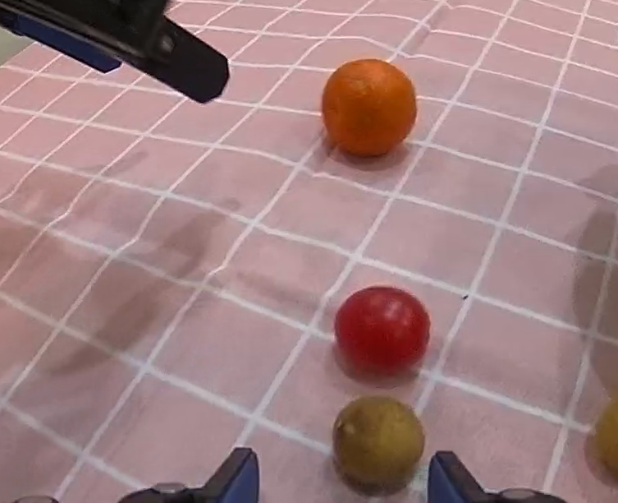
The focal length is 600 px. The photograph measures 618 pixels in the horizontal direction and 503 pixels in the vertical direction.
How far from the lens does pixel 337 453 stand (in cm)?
16.7

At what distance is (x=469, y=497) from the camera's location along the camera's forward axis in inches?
3.85

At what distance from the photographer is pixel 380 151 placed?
26.6 cm

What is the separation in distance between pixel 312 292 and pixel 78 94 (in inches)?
8.85

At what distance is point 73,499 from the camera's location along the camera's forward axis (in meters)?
0.177

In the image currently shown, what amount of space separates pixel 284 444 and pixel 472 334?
0.243 ft

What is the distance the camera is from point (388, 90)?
0.825ft

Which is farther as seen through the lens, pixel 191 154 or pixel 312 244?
pixel 191 154

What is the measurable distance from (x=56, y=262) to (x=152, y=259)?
0.047 m

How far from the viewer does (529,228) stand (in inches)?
9.28

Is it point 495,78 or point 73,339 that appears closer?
point 73,339

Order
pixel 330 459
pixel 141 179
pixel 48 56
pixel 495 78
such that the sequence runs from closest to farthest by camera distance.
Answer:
pixel 330 459 < pixel 141 179 < pixel 495 78 < pixel 48 56

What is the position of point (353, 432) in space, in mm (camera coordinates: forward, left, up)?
(163, -12, -49)

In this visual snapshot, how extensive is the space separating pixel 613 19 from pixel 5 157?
39.5 centimetres

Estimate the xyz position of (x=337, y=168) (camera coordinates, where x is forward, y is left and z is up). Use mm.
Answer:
(272, -13, 37)

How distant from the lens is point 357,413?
0.545 feet

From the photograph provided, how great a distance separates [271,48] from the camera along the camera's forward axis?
0.359 m
